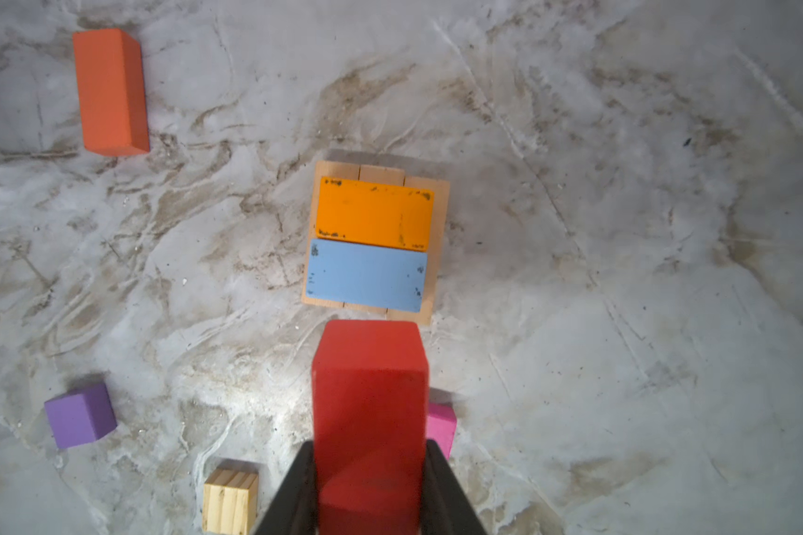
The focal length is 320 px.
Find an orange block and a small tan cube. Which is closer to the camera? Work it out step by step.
Orange block: pixel (374, 210), depth ≈ 15.8 cm
Small tan cube: pixel (229, 502), depth ≈ 19.4 cm
Compare the depths: 15.8 < 19.4
Closer: orange block
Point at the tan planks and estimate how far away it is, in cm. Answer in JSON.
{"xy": [440, 228], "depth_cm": 17.1}
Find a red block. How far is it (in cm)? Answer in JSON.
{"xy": [369, 388], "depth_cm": 7.7}
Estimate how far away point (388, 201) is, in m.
0.16
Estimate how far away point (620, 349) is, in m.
0.18
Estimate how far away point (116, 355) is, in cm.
20.7
